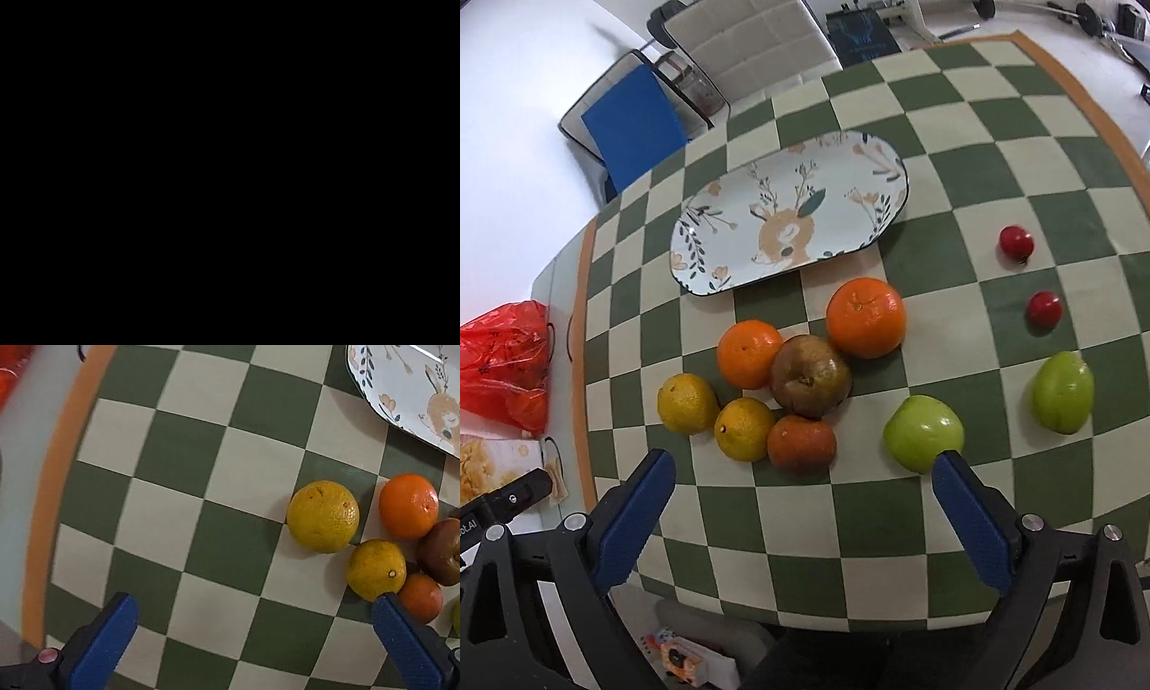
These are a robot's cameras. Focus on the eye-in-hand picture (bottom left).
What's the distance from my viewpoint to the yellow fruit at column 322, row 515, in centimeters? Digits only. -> 21.4
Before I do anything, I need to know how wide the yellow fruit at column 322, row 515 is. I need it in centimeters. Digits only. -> 5.8
